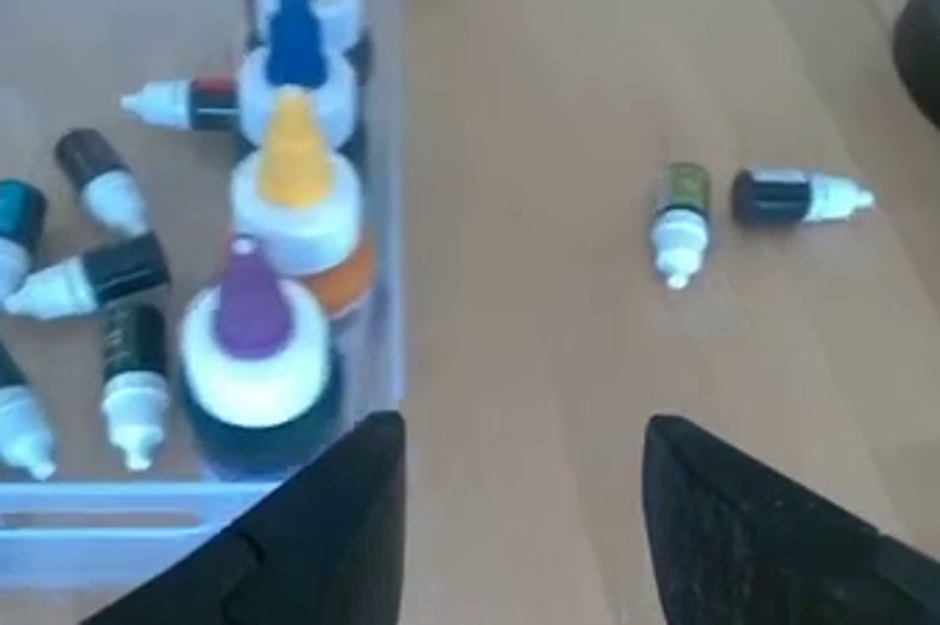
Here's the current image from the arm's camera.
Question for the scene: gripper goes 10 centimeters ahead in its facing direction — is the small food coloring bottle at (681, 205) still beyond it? Yes
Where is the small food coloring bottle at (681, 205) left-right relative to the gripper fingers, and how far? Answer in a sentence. Taken left-right from the claw, the small food coloring bottle at (681, 205) is located 7.1 centimeters right.
